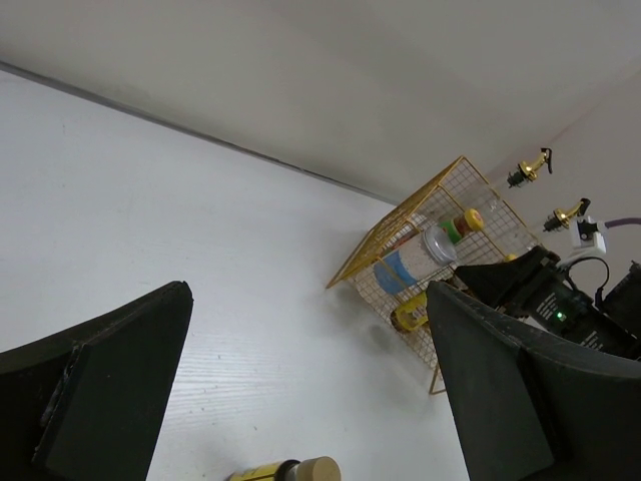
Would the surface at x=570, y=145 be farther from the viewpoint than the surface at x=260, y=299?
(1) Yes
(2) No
(1)
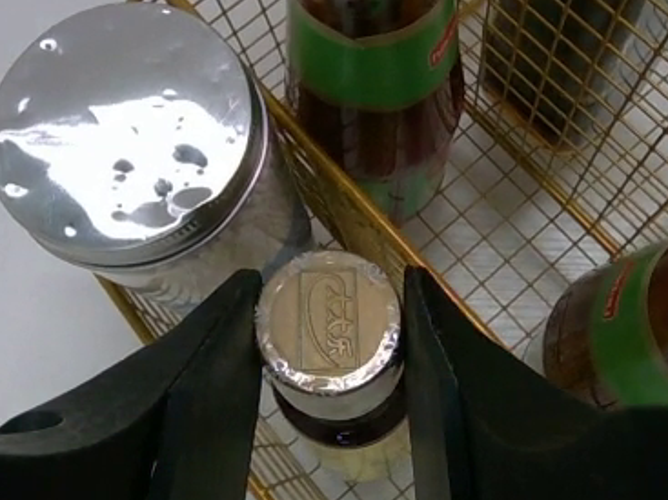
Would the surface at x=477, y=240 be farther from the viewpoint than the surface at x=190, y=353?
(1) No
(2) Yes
(2)
